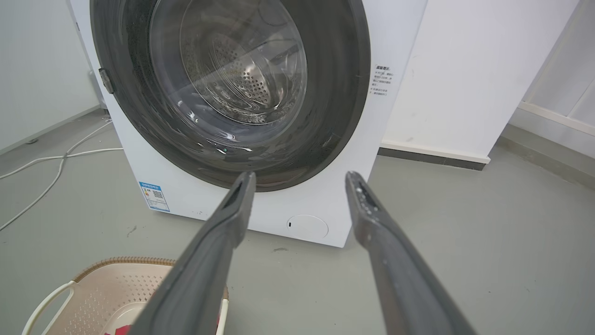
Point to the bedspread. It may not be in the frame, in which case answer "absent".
absent
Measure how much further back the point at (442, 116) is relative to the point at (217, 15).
Around 0.569m deeper.
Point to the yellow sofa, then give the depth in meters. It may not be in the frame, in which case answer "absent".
absent
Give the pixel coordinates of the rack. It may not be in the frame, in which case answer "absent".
absent
